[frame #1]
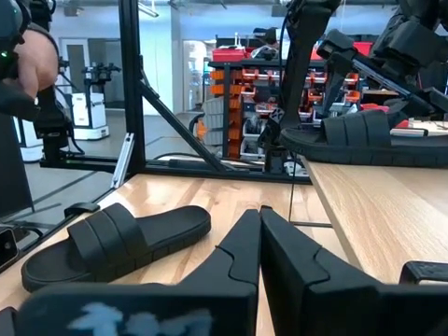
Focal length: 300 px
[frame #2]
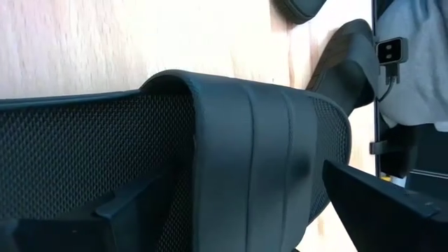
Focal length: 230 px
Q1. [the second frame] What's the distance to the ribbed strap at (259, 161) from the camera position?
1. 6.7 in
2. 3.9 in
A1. 2

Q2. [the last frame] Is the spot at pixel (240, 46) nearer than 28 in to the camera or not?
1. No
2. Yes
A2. 2

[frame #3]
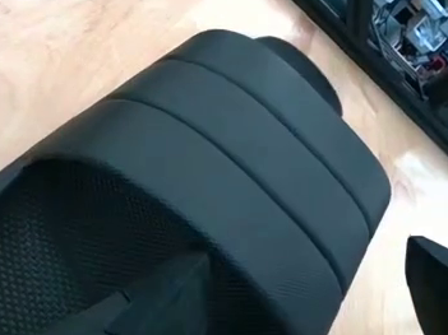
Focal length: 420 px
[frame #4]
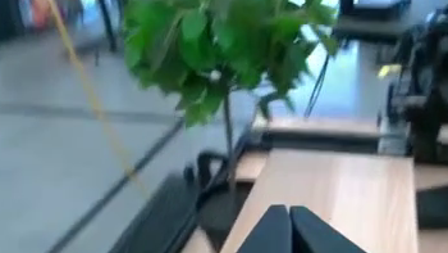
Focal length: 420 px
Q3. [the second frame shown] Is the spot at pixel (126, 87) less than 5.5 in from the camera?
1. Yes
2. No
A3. 2

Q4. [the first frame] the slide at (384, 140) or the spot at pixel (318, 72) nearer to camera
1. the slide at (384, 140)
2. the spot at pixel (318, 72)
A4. 1

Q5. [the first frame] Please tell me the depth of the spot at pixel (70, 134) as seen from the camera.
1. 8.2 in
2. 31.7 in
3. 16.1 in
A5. 2

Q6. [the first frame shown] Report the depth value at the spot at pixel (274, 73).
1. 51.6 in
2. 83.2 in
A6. 2

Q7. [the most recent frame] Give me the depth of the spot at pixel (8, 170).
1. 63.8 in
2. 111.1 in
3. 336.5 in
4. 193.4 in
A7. 2

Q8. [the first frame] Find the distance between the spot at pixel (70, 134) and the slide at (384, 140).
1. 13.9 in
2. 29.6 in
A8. 2

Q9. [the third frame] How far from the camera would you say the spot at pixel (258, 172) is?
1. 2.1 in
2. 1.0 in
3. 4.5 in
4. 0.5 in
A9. 3

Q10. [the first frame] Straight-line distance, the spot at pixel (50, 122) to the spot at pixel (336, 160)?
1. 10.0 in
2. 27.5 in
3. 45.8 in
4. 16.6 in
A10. 2

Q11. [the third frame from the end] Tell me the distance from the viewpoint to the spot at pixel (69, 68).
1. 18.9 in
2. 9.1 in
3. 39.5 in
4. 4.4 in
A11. 2

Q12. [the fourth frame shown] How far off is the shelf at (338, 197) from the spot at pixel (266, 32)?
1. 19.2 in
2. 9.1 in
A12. 2

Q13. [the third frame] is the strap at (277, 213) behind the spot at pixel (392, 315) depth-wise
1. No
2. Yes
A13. 1

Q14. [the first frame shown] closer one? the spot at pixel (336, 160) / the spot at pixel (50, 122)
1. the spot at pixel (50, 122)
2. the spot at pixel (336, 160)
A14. 2

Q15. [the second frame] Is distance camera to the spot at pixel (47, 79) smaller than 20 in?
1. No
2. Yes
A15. 2

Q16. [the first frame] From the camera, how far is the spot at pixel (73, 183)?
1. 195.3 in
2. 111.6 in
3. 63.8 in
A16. 2

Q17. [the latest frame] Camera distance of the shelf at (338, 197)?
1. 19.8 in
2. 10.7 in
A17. 1

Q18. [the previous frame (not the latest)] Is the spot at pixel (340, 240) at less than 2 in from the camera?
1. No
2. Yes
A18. 1

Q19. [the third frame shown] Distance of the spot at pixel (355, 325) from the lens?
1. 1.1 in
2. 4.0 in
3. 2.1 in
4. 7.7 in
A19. 4

